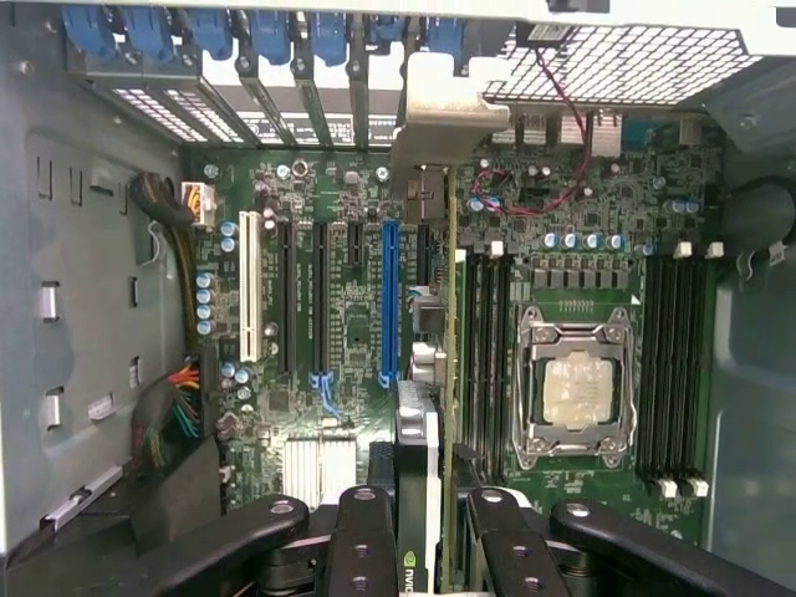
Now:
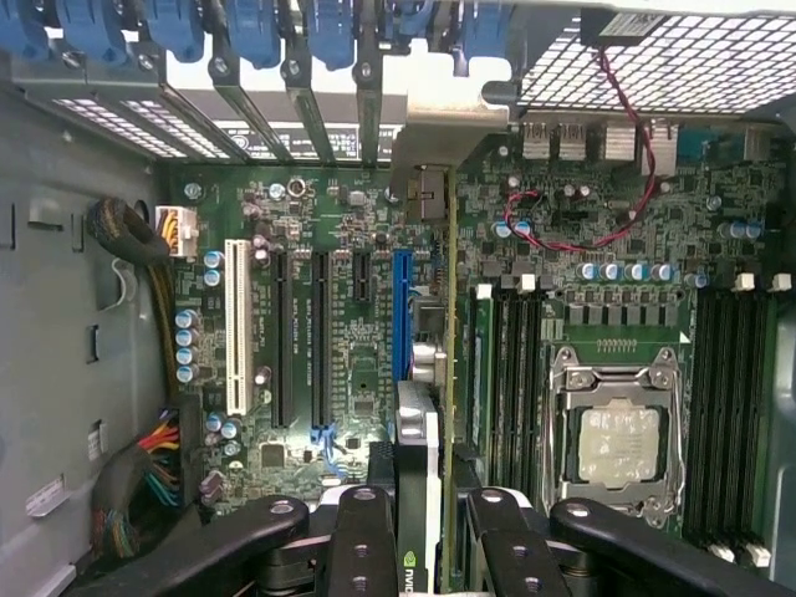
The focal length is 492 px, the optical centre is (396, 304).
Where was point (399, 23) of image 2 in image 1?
[381, 30]
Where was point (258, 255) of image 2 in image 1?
[267, 225]
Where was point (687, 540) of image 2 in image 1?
[638, 477]
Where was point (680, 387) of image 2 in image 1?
[632, 343]
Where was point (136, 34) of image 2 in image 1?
[180, 39]
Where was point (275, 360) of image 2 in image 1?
[281, 316]
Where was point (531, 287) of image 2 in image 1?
[500, 252]
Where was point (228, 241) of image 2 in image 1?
[242, 213]
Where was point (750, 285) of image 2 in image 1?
[688, 252]
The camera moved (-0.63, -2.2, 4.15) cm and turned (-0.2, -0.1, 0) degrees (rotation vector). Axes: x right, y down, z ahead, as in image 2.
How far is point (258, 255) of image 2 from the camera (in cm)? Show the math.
Match in image 1: (267, 225)
Lens distortion: small
With the camera's turn undone = (267, 225) rotated by (0.2, 0.1, 0) degrees = (268, 223)
Parallax in y = 223 - 255 = -32 px
Pixels from centre = 223 - 304 = -81 px
Depth = (focal length * move down - pixels from centre * move ahead) / parallax = (492 * (-2.2) - (-81) * 4.15) / (-32) = (-1082.4 - (-336.15)) / (-32) = -746.25 / (-32) = 23.3 cm
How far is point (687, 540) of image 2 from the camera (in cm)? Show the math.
Match in image 1: (638, 477)
Lens distortion: small
With the camera's turn undone = (638, 477) rotated by (0.2, 0.1, 0) degrees = (639, 475)
Parallax in y = 475 - 540 = -65 px
Pixels from centre = 475 - 304 = 171 px
Depth = (focal length * move down - pixels from centre * move ahead) / parallax = (492 * (-2.2) - 171 * 4.15) / (-65) = (-1082.4 - 709.65) / (-65) = -1792.05 / (-65) = 27.6 cm
